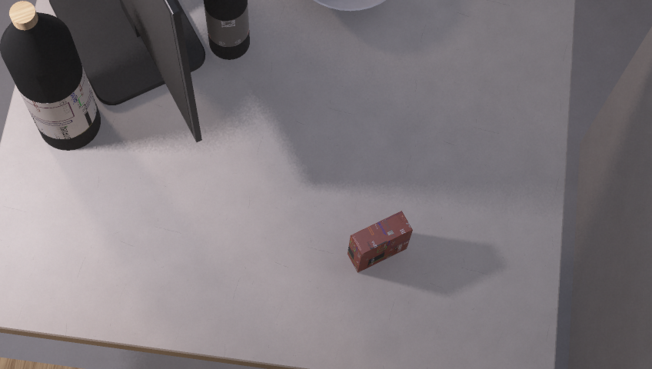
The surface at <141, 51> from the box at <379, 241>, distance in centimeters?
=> 46
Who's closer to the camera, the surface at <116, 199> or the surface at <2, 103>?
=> surface at <116, 199>
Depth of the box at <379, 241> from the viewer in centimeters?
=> 147
